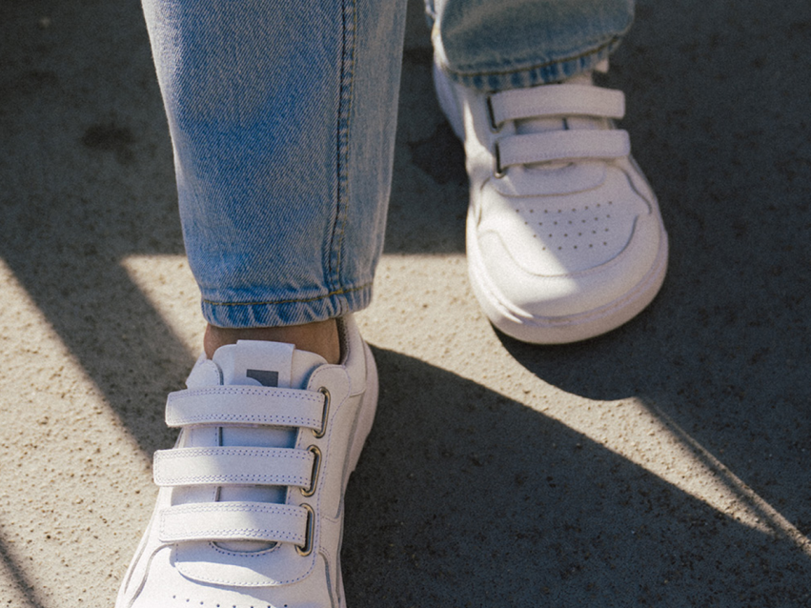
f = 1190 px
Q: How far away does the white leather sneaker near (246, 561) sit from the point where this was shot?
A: 0.545 m
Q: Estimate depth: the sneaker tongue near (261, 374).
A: 0.559 m
